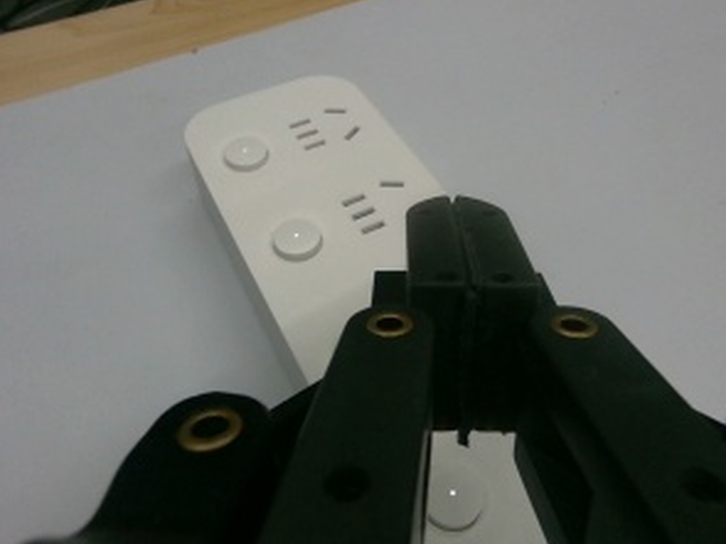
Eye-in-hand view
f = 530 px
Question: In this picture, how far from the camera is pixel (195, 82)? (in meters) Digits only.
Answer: 0.263

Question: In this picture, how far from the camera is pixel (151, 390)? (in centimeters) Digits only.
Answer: 17.1

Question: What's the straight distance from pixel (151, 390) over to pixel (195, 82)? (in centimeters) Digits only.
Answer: 15.8

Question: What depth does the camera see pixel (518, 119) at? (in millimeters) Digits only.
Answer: 243

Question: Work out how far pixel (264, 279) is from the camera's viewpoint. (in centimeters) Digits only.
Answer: 15.8

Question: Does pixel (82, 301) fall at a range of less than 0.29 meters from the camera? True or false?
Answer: True.

